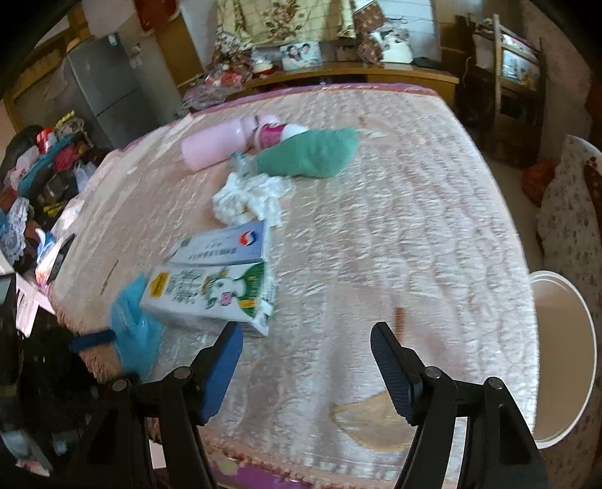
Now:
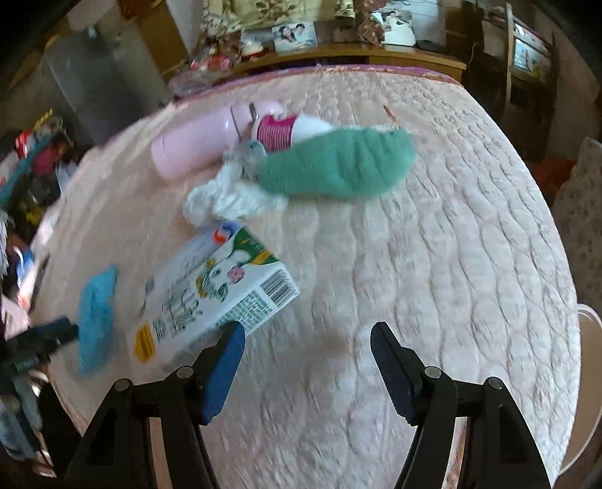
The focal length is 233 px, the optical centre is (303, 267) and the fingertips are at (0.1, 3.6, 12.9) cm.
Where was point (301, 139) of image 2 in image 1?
[285, 138]
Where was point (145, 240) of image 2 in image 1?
[172, 209]
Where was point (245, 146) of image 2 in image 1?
[250, 147]
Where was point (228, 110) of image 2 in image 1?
[239, 121]
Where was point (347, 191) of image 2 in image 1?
[314, 169]
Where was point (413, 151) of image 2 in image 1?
[356, 139]
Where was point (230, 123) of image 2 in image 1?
[240, 131]
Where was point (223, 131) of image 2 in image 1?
[235, 136]
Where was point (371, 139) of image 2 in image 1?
[327, 134]
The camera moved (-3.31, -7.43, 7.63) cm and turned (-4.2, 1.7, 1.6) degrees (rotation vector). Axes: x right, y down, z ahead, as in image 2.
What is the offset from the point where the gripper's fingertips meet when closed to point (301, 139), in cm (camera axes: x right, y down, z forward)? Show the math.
Same point in image 1: (285, 138)
Lens distortion: too large to triangulate
Depth by eye ≈ 19.3 cm
Right of the camera ≈ -0.1 cm
Down from the camera ≈ -11.9 cm
From the fingertips = (right, down, depth) − fingertips = (-0.1, -11.9, 19.3) − (0.1, 3.6, 12.9) = (-0.2, -15.5, 6.4) cm
Would the fingertips close on that exact spot? no
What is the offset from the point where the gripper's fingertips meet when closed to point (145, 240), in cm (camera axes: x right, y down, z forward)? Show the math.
Same point in image 1: (172, 209)
Lens distortion: too large to triangulate
Depth by eye ≈ 22.4 cm
Right of the camera ≈ -18.4 cm
Down from the camera ≈ -3.1 cm
From the fingertips = (right, down, depth) − fingertips = (-18.4, -3.1, 22.4) − (0.1, 3.6, 12.9) = (-18.5, -6.7, 9.5) cm
Would the fingertips close on that exact spot? no
